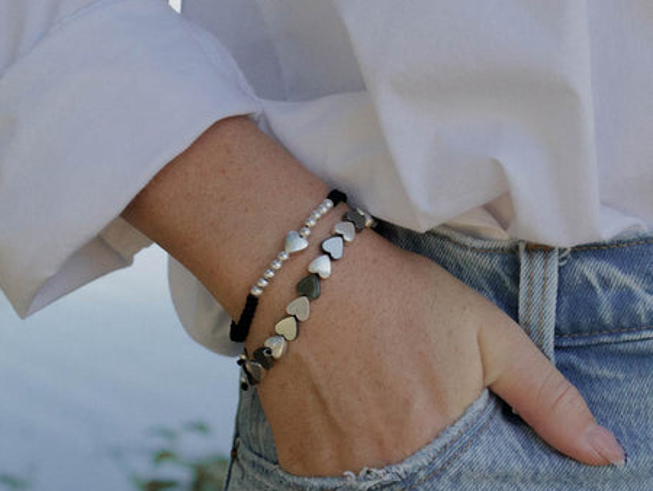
Checking: how far is the jeans pocket from my camera right now?

approximately 56.7 centimetres

Does the belt loop fit in 3.7 centimetres of space side to side? Write 1 for yes and 0 for no.

1

distance from camera to the belt loop?

approximately 59.5 centimetres

Guess how far the sleeve cuff is from the lens.

approximately 59.1 centimetres

